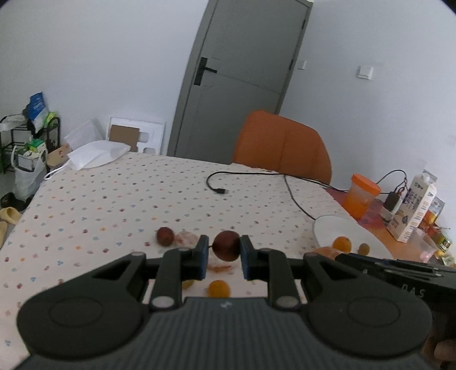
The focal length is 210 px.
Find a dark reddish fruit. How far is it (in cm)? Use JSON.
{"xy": [165, 235], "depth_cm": 25.6}
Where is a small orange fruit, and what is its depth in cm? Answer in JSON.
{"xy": [342, 243], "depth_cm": 31.8}
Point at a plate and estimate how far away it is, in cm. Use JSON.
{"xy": [330, 226], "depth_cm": 37.4}
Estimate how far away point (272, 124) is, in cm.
79.8
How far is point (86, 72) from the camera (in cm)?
117.2
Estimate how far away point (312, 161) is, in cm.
86.1
